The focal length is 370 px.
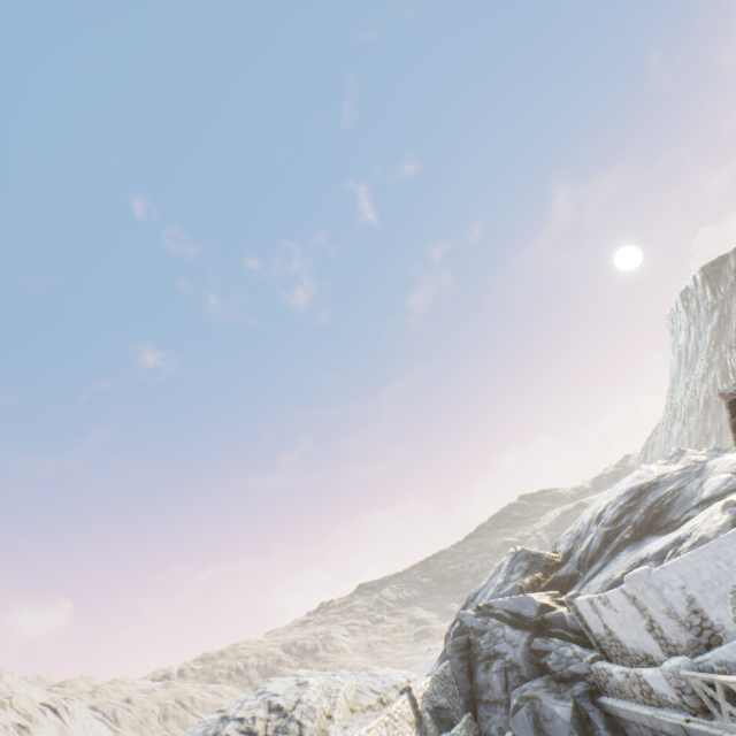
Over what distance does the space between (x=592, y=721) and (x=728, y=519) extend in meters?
9.54

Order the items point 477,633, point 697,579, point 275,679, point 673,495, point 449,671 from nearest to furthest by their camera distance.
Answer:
point 697,579
point 477,633
point 449,671
point 673,495
point 275,679

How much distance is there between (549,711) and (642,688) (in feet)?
15.9

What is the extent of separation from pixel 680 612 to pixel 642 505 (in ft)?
53.0

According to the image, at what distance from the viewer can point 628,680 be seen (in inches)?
492

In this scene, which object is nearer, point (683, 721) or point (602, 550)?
point (683, 721)

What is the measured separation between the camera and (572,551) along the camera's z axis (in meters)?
27.2

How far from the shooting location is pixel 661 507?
915 inches

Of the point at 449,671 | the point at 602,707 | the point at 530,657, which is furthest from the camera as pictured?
the point at 449,671

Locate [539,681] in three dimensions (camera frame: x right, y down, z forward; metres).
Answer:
(7.50, 13.68, 16.06)

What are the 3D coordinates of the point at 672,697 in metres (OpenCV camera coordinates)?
(8.71, 9.44, 10.54)

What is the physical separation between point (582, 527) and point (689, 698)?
20298 millimetres

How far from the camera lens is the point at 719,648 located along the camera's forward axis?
1020 centimetres

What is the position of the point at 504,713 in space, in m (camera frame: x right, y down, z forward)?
(6.01, 15.23, 16.22)

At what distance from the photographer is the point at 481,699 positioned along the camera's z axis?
18578mm

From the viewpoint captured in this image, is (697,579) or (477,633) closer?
(697,579)

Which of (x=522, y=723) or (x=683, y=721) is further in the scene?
(x=522, y=723)

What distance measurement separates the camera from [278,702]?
20.8m

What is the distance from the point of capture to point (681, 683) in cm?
984

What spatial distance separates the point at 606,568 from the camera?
2216 centimetres

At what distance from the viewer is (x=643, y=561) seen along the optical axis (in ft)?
61.4

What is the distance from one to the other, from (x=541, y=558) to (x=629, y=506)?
7.09 m

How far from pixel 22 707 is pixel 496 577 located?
7593 centimetres
